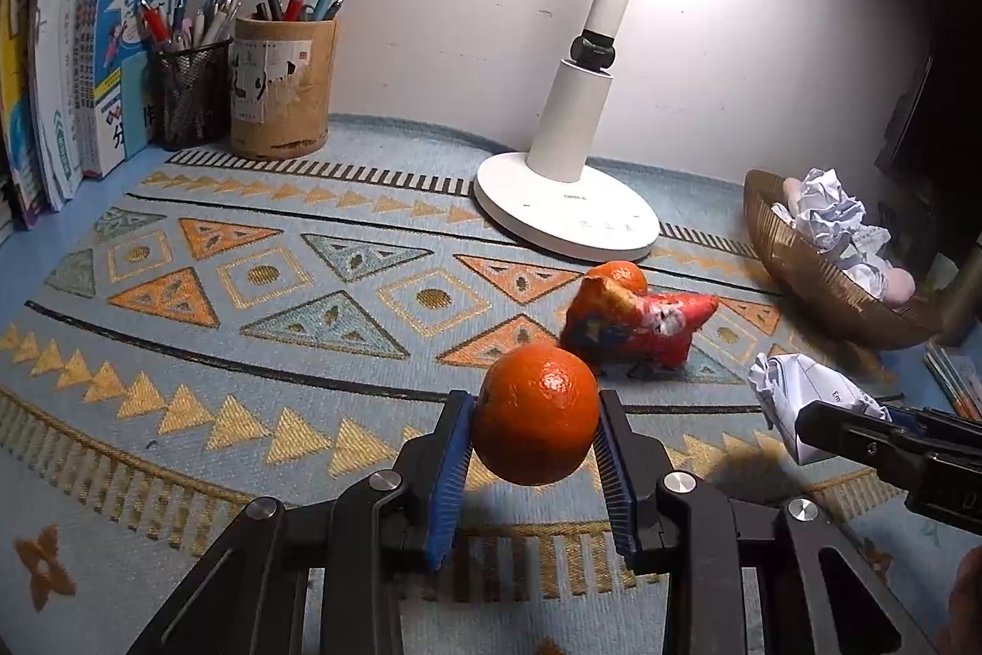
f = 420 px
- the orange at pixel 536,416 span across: 31mm
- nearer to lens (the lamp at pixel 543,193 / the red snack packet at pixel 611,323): the red snack packet
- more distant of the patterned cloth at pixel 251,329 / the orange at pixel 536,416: the patterned cloth
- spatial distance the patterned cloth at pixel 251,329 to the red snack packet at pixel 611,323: 176mm
